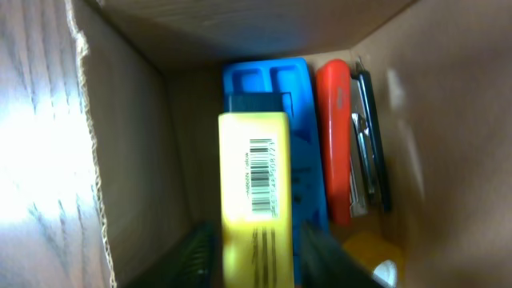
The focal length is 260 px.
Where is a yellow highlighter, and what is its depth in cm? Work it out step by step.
Pixel: (253, 132)
Edges: (222, 201), (290, 199)
Apparent size = sqrt((290 - 222)**2 + (201 - 199)**2) = 68 px
Physical size ~ 2.2 cm
Depth = focal length * physical size / apparent size = 260 * 2.2 / 68 = 8.4 cm
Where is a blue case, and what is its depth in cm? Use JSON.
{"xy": [280, 75], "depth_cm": 15.9}
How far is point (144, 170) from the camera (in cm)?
10.3
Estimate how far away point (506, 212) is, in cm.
10.2
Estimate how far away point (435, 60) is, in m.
0.119
